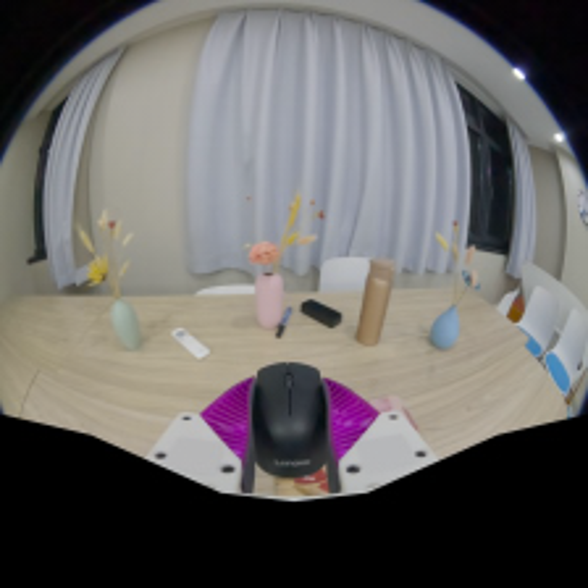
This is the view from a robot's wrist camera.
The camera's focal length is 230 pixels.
Question: What is the depth value of pixel [114, 368]? In m, please.
Answer: 0.392

Question: How far is pixel [450, 402] from me, looking through this camera? In m, please.
Answer: 0.359

Question: Give me the depth of pixel [371, 203]. In m, please.
Answer: 1.079

Question: Pixel [169, 358] and pixel [245, 287]: which is further from the camera?
Answer: pixel [245, 287]

Question: Give the depth of pixel [321, 324] relative to the camera. In m, please.
Answer: 0.636

Question: Quick one: depth of pixel [161, 166]? In m, please.
Answer: 0.862

